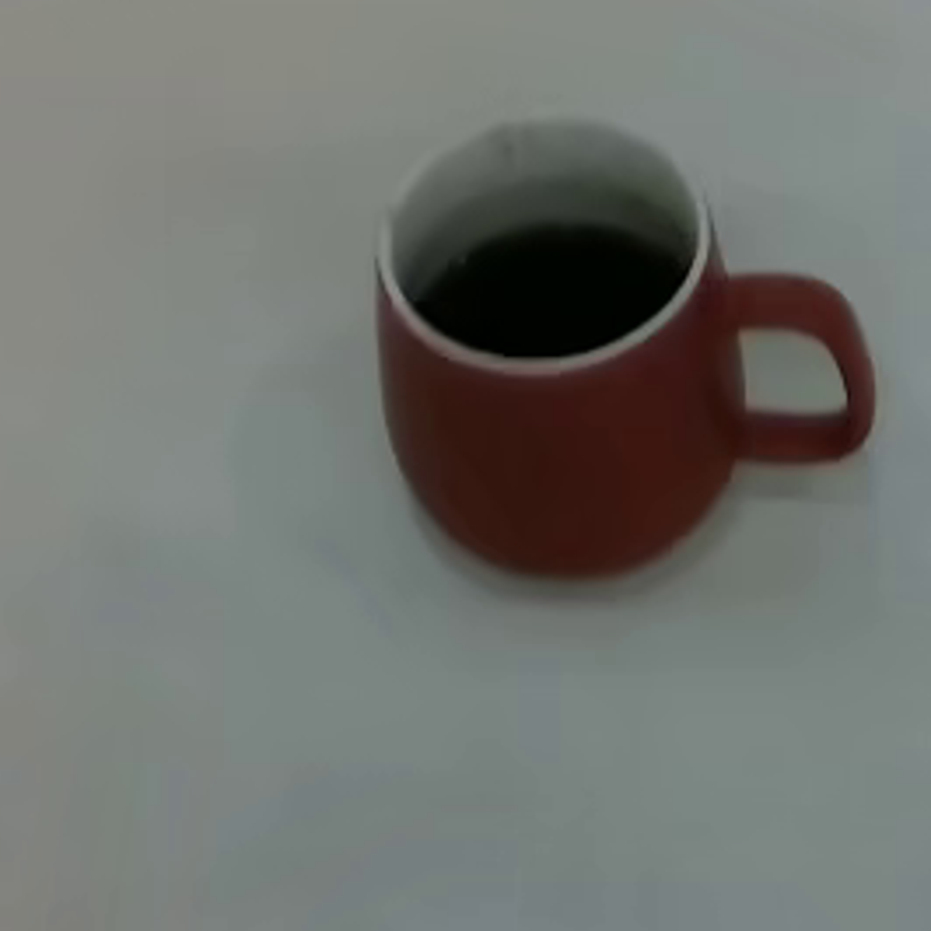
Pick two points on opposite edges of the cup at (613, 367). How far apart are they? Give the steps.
True size ≈ 11.2 cm
Opposite edges: (489, 135), (697, 523)
Size in the image = √((697 - 489)² + (523 - 135)²) = 440 px
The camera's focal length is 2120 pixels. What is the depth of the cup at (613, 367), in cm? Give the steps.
Depth = focal length × true size / size in the image = 2120 × 11.2 / 440 = 54.0 cm
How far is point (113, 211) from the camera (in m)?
0.627
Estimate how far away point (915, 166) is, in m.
0.634
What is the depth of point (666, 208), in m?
0.531
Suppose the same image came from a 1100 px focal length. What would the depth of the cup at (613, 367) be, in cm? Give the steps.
Depth = focal length × true size / size in the image = 1100 × 11.2 / 440 = 28.0 cm
